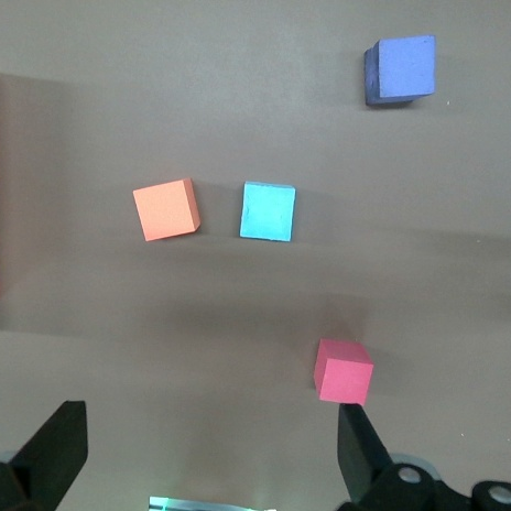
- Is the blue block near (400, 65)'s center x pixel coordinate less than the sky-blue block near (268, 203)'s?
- no
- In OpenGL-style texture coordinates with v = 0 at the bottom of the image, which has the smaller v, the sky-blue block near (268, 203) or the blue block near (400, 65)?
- the sky-blue block
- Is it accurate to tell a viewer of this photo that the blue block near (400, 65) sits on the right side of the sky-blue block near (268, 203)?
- yes
